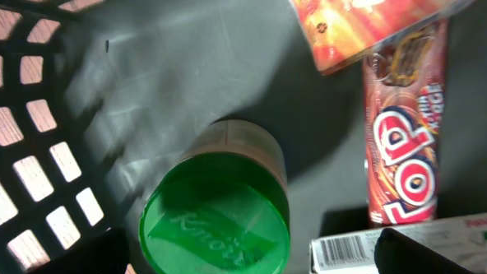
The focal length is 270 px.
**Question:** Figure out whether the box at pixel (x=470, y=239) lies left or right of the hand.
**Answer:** right

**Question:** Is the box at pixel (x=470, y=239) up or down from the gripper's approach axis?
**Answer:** down

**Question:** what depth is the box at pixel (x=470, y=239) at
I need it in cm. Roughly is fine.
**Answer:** 16

